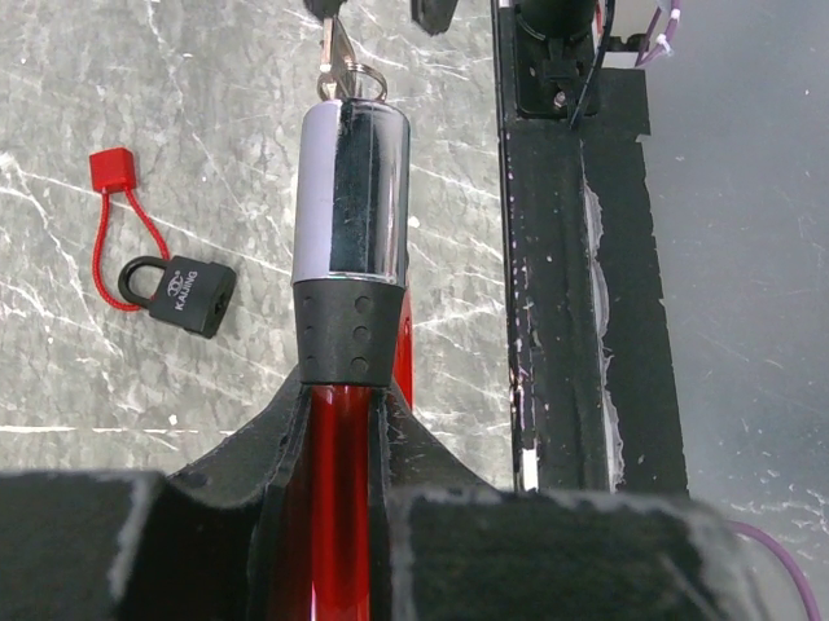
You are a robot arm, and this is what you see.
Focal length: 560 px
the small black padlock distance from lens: 0.420 m
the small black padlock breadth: 0.052 m
